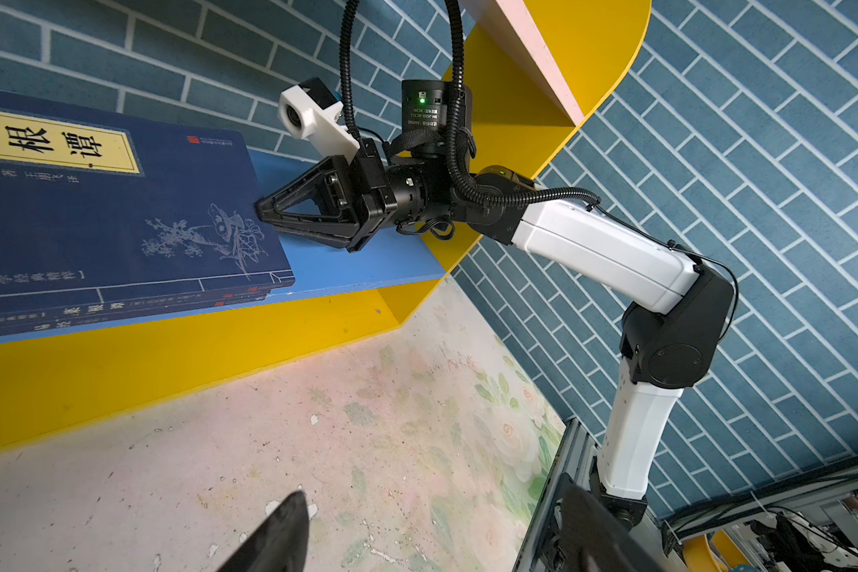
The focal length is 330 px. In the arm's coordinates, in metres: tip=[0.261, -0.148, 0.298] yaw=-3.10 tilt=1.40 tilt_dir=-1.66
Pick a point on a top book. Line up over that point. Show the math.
Top book: at (125, 206)
Spot straight below the gripper: below the image
Gap right in the image ~ -0.164 m
Gap up in the image ~ 0.169 m
Image right, in the arm's axes = (cos(yaw), sin(yaw)) = (cos(-3.10), sin(-3.10)) = (-0.999, -0.042)
Image up, in the arm's axes = (-sin(yaw), cos(yaw)) = (0.042, -0.999)
Move = gap right * image right + gap up * image up = -0.164 * (-0.999, -0.042) + 0.169 * (0.042, -0.999) = (0.171, -0.162) m
New position = tip + move = (0.261, -0.148) + (0.171, -0.162) = (0.432, -0.310) m
Length of the move = sqrt(0.171**2 + (-0.162)**2) = 0.236 m
Lined up to begin with (within 0.02 m)? 0.236 >= 0.02, so no
